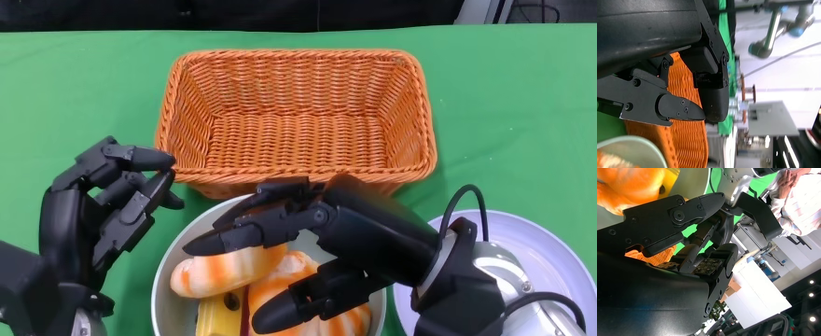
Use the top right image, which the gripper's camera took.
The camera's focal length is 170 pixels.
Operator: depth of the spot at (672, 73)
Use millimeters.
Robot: Approx. 357 millimeters.
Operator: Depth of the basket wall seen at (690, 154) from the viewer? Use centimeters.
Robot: Approx. 40.3 centimeters.
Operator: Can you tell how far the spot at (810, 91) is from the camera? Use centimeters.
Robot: Approx. 196.1 centimeters.
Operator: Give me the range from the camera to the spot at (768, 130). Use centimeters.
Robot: Approx. 128.0 centimeters.
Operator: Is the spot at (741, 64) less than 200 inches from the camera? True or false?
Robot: True.
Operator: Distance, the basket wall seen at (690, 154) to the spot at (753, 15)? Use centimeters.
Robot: Approx. 167.9 centimeters.
